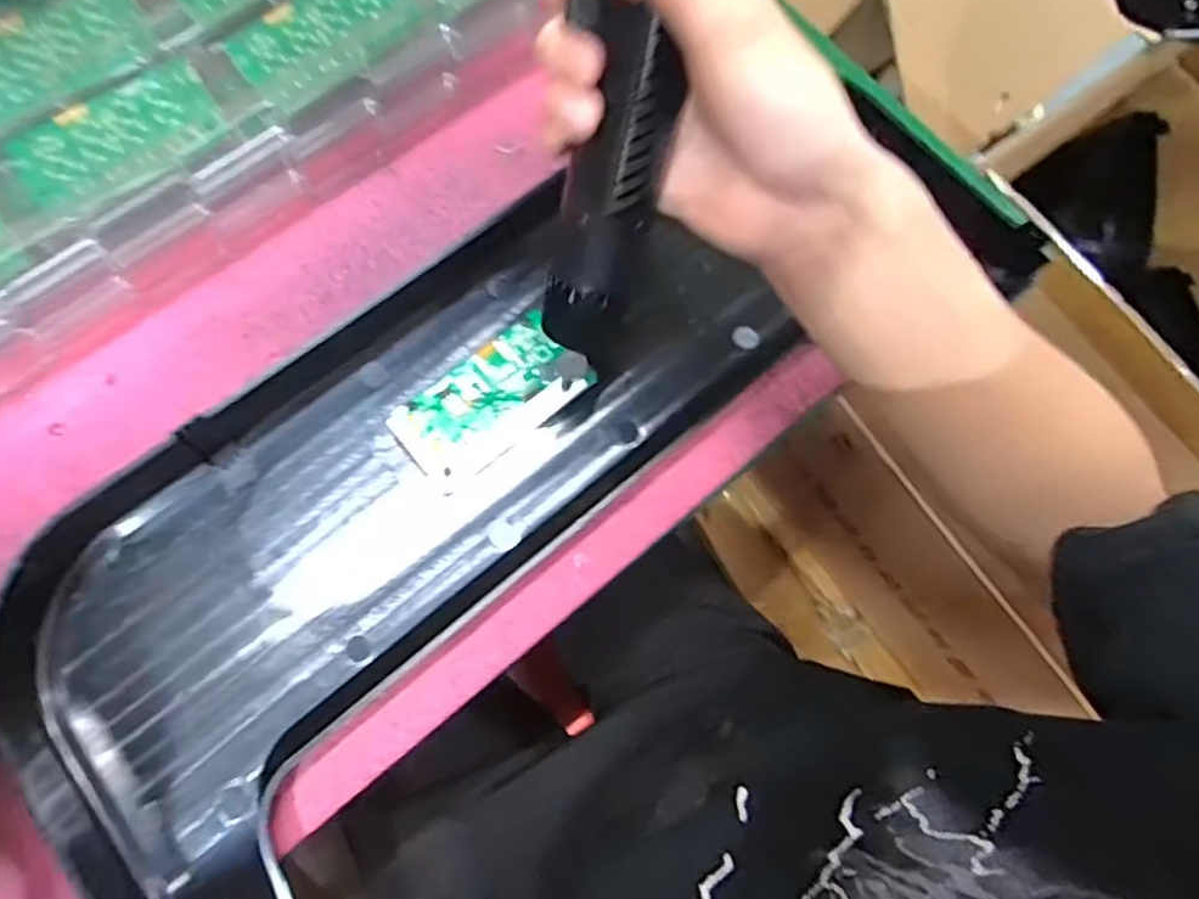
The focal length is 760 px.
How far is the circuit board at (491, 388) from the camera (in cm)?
37.2
